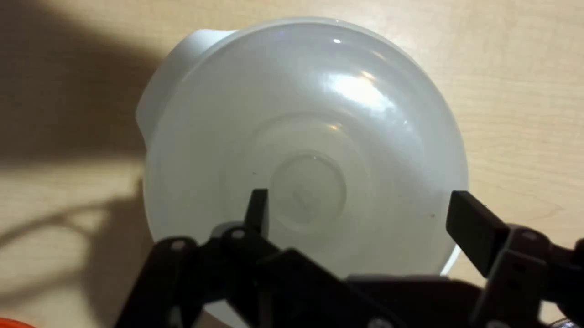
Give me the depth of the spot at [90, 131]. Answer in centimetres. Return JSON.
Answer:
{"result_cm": 29.8}
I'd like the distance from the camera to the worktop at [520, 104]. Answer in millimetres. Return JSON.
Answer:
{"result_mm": 309}
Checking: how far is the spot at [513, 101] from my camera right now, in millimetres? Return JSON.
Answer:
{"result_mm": 308}
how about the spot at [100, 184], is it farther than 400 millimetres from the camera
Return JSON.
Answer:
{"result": false}
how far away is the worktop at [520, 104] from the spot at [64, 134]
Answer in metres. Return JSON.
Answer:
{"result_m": 0.413}
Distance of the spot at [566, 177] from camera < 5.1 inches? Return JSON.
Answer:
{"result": false}
